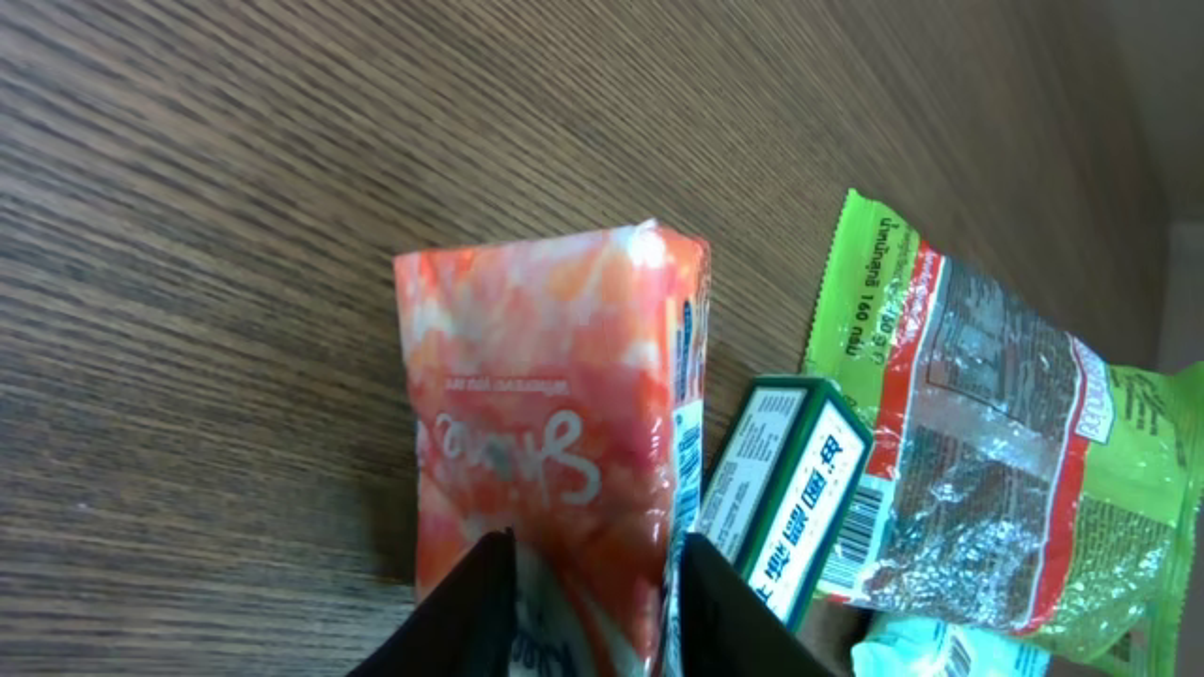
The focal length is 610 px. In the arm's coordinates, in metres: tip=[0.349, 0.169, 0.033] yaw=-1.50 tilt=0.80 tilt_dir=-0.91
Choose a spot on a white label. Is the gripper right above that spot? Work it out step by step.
White label: pixel (762, 429)
Spot straight below the gripper: (594, 560)
Gap right in the image ≈ 0.086 m
Gap up in the image ≈ 0.008 m
Image right, in the arm's axes = (cos(yaw), sin(yaw)) = (cos(-1.50), sin(-1.50)) = (0.071, -0.997)
Image up, in the arm's axes = (-sin(yaw), cos(yaw)) = (0.997, 0.071)
Move = gap right × image right + gap up × image up = 0.086 × (0.071, -0.997) + 0.008 × (0.997, 0.071) = (0.014, -0.085) m
Goal = tip + move = (0.349, 0.169) + (0.014, -0.085) = (0.363, 0.084) m
Length of the move = √(0.014² + (-0.085)²) = 0.086 m
Lined up (within 0.02 m)? 0.086 ≥ 0.02, so no
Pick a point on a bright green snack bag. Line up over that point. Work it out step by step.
Bright green snack bag: pixel (1018, 533)
Spot straight below the gripper: (594, 560)
Gap right in the image ≈ 0.179 m
Gap up in the image ≈ -0.032 m (as if seen from straight overhead; perspective puts the point's pixel above the landing spot)
Image right, in the arm's axes = (cos(yaw), sin(yaw)) = (cos(-1.50), sin(-1.50)) = (0.071, -0.997)
Image up, in the arm's axes = (-sin(yaw), cos(yaw)) = (0.997, 0.071)
Move = gap right × image right + gap up × image up = 0.179 × (0.071, -0.997) + (-0.032) × (0.997, 0.071) = (-0.019, -0.181) m
Goal = tip + move = (0.349, 0.169) + (-0.019, -0.181) = (0.330, -0.012) m
Length of the move = √((-0.019)² + (-0.181)²) = 0.182 m
Lined up before the move (within 0.02 m)? 0.182 ≥ 0.02, so no
